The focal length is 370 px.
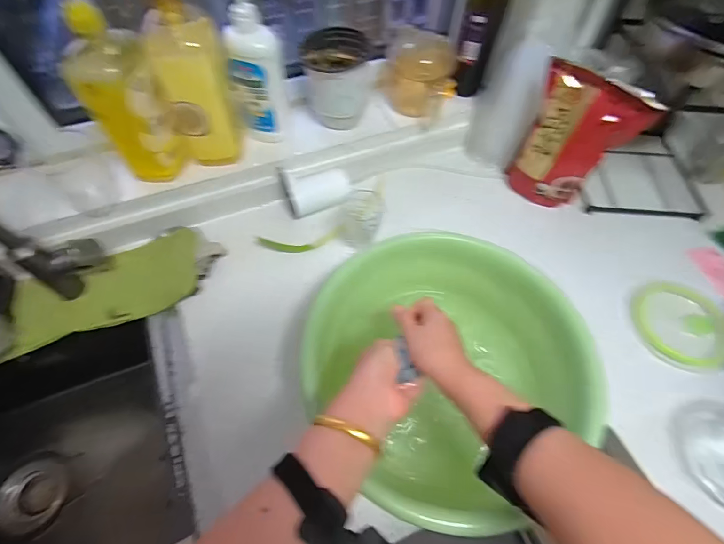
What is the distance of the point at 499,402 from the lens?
11.78 inches

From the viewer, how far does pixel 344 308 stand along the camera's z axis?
0.498 m

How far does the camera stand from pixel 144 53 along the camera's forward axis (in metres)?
0.487

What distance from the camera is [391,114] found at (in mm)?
717

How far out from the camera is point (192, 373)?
530 millimetres

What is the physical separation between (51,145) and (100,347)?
1.215 feet

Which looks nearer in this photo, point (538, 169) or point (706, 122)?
point (538, 169)

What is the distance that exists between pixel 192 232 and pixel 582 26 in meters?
0.777

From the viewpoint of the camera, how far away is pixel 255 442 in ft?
1.622

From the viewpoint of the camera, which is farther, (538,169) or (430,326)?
(538,169)

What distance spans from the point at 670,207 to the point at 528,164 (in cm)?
32.2

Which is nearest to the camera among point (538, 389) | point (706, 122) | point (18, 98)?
point (538, 389)

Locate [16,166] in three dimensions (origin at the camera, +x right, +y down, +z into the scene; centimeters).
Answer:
(-54.7, -16.7, 57.9)

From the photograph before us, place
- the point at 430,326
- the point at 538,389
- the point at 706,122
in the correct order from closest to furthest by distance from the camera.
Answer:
1. the point at 430,326
2. the point at 538,389
3. the point at 706,122

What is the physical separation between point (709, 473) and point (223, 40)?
95.2 centimetres

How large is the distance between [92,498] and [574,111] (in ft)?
3.300

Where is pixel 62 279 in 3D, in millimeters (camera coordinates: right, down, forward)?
(-439, 11, 536)

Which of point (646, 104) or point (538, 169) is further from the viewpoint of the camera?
point (538, 169)

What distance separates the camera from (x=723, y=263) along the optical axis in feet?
2.148

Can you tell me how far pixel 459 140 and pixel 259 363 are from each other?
0.607m

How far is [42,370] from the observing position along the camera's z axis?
649 mm

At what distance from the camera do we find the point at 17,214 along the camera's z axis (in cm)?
58.0

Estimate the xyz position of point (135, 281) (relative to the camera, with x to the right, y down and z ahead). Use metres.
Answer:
(-0.361, 0.015, 0.583)
